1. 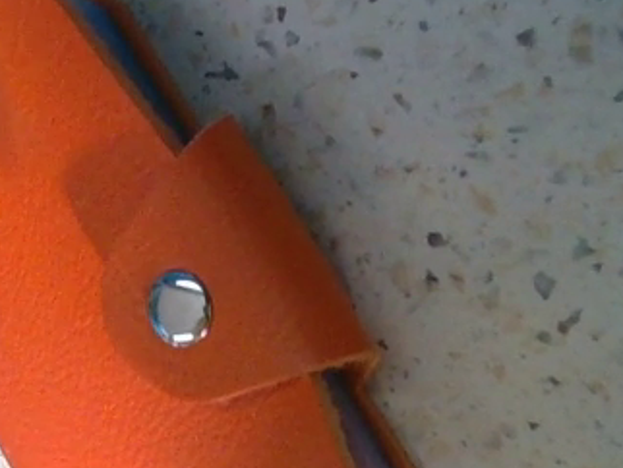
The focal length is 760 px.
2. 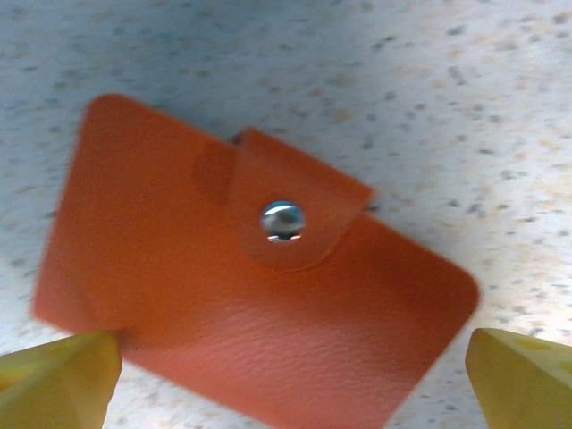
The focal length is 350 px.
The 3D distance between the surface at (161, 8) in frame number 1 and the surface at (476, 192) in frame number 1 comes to 5.3cm.
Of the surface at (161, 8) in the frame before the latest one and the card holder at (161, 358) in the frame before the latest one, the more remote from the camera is the surface at (161, 8) in the frame before the latest one.
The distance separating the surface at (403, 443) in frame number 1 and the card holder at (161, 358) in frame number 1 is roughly 3.8cm.
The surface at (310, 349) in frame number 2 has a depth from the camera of 10.2cm.
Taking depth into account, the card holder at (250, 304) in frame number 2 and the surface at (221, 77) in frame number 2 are 6.2cm apart.
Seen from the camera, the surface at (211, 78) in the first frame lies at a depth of 11.0cm.
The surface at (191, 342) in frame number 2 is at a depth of 10.3cm.
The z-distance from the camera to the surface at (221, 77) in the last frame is 9.1cm.
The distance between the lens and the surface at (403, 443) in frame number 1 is 10.5cm.
